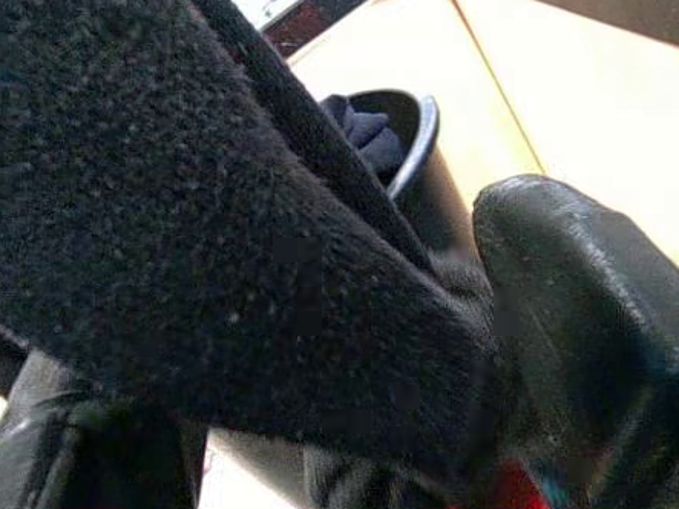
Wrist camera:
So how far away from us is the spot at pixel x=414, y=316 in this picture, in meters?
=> 0.063 meters
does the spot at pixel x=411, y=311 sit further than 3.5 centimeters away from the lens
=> yep
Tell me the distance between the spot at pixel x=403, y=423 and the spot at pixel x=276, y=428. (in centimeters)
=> 1.3 centimeters
